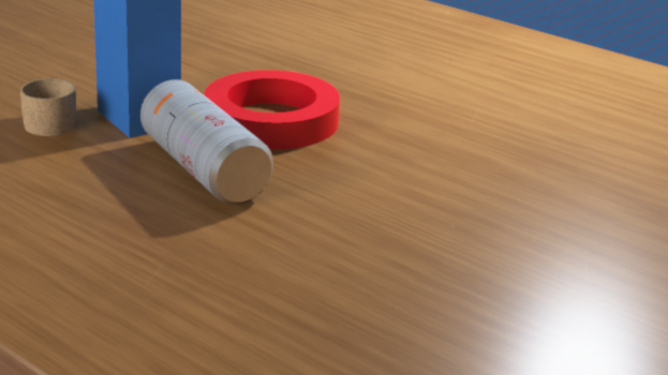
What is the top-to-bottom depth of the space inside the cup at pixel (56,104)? 2.6 centimetres
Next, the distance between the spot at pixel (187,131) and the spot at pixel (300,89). 17.5 centimetres
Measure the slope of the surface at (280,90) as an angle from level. 90°
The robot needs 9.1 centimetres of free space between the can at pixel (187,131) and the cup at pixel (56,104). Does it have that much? no
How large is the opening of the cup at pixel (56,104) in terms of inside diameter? 4.2 centimetres
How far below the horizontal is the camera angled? 27°
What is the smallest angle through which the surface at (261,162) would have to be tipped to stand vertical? 0°
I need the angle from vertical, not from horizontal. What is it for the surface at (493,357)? 90°
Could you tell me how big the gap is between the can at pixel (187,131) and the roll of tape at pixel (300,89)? 1.0 centimetres
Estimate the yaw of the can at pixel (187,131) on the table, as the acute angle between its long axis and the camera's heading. 33°
